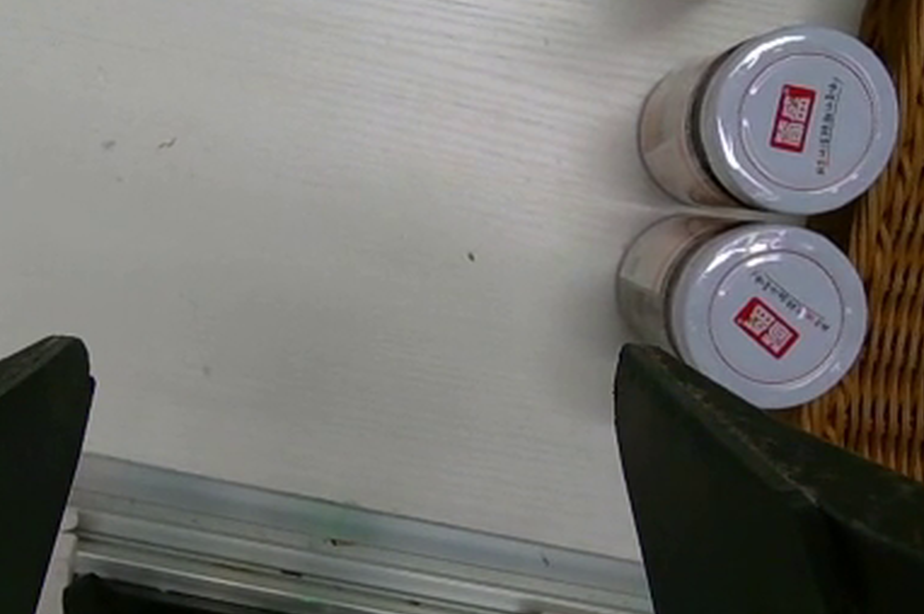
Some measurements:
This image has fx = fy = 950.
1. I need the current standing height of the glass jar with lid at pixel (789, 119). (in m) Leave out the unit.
0.094
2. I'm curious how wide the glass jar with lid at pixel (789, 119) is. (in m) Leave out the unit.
0.055
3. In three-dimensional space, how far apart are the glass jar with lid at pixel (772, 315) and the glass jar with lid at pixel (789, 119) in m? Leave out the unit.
0.063
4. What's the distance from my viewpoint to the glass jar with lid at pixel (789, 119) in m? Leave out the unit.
0.303
